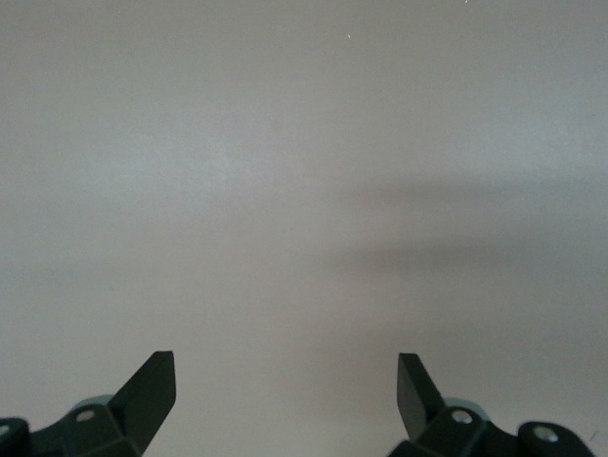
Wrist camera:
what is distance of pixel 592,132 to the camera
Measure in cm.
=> 48.8cm
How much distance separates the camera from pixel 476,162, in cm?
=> 50.4cm
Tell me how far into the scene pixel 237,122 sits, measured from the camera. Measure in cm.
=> 51.7cm
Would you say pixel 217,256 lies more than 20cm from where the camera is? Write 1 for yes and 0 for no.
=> 1
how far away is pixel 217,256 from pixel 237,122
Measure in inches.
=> 7.5in
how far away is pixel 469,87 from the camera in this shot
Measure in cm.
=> 49.1cm
